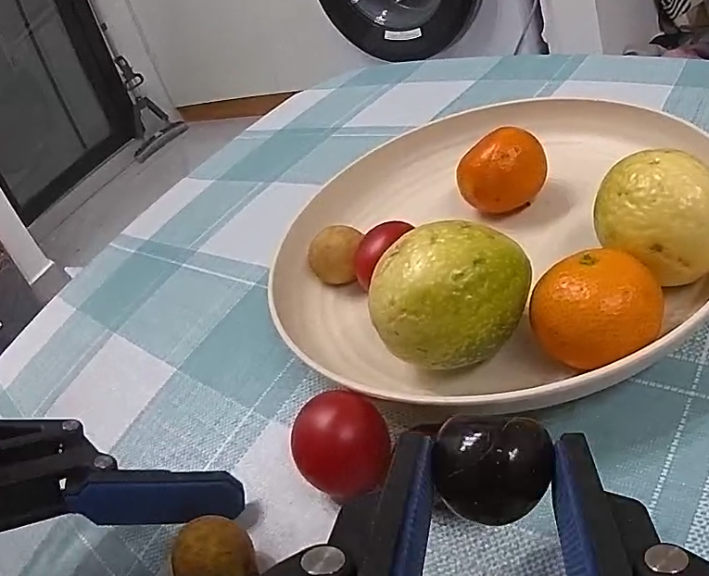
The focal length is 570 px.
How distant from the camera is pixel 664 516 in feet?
0.415

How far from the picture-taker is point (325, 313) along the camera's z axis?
23.8cm

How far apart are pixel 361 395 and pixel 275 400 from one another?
6.3cm

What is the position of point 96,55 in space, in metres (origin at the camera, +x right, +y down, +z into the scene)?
(-1.147, -0.972, 2.106)

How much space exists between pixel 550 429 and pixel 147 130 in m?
2.506

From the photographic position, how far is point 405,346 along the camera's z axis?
17.2cm

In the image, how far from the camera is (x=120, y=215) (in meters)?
1.882

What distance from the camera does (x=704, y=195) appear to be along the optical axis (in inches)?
5.93

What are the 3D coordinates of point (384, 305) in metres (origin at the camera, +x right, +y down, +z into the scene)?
(0.009, 0.005, 0.172)

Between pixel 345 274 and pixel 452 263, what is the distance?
0.281 feet

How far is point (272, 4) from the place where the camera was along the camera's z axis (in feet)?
5.316

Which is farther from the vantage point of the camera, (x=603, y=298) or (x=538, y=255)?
(x=538, y=255)

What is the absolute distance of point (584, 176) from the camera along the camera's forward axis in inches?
9.78

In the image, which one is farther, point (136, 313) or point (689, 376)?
point (136, 313)

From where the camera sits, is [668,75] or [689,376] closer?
[689,376]

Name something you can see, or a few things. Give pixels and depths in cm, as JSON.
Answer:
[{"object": "plum", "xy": [492, 479], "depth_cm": 10.9}]

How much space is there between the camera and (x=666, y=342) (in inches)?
5.35

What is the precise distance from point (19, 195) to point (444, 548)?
2.436 m
